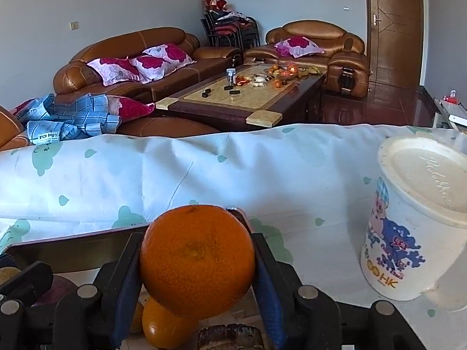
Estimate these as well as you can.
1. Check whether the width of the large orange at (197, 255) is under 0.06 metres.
Yes.
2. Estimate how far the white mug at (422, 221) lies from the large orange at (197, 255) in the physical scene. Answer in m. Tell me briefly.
0.125 metres
